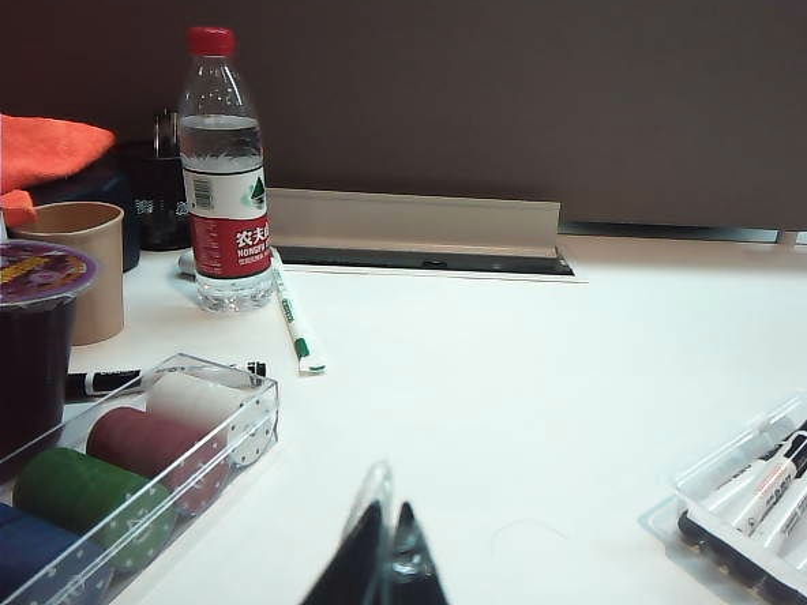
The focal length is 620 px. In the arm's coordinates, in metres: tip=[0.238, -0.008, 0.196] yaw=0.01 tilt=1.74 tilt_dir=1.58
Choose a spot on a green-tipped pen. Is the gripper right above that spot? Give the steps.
Green-tipped pen: at (293, 319)
Going straight down, the gripper lands: below the image
Error right in the image ≈ -0.115 m
Error up in the image ≈ 0.396 m
Image right, in the arm's axes = (cos(yaw), sin(yaw)) = (cos(0.01), sin(0.01)) = (1.000, 0.010)
Image up, in the arm's axes = (-sin(yaw), cos(yaw)) = (-0.010, 1.000)
Move = error right × image right + error up × image up = -0.115 × (1.000, 0.010) + 0.396 × (-0.010, 1.000) = (-0.119, 0.395) m
Target = tip + move = (0.238, -0.008) + (-0.119, 0.395) = (0.119, 0.387) m
Distance to move = √((-0.119)² + 0.395²) = 0.413 m
Lined up (within 0.02 m)? 0.413 ≥ 0.02, so no
